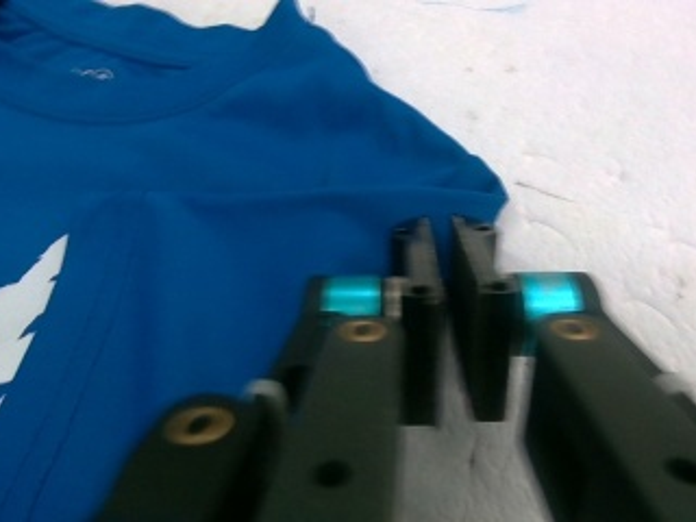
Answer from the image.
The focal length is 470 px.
1. Which is farther out, the shirt at (148, 196) or the surface at (209, 270)? Answer in a sentence.
Of the shirt at (148, 196) and the surface at (209, 270), the more distant from the viewpoint is the shirt at (148, 196).
2. what's the gap in depth from the surface at (342, 64) to the surface at (33, 109)
Answer in a sentence.
The surface at (33, 109) is farther from the camera than the surface at (342, 64) by 26 mm.
3. In this picture, how far from the camera is the surface at (353, 253)? Answer in a sentence.
The surface at (353, 253) lies at roughly 106 mm from the camera.
4. the depth at the surface at (496, 283)? Answer in a sentence.
The distance between the lens and the surface at (496, 283) is 77 mm.
5. Depth of the surface at (146, 170) from the viewer? Use a full sentence.
The camera's distance to the surface at (146, 170) comes out to 143 mm.
6. how far apart the shirt at (148, 196) and the surface at (209, 270)
Answer in a sentence.
A straight line from the shirt at (148, 196) to the surface at (209, 270) would be 37 mm long.
